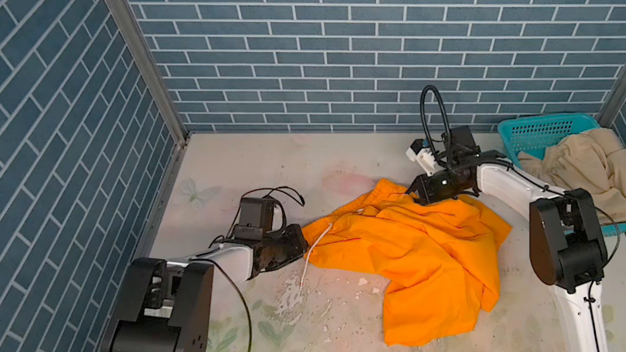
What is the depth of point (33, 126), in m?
0.734
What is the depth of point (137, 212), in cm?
107.4
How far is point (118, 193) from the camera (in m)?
0.990
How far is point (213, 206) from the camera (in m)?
1.096
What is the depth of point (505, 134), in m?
1.112
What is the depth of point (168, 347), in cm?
46.6
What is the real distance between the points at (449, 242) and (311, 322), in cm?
32.6
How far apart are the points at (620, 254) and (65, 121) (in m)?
1.188
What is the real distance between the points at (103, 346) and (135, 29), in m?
0.797
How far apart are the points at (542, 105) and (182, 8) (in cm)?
95.2
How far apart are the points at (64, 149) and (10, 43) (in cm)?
20.0
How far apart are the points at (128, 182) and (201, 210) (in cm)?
17.4
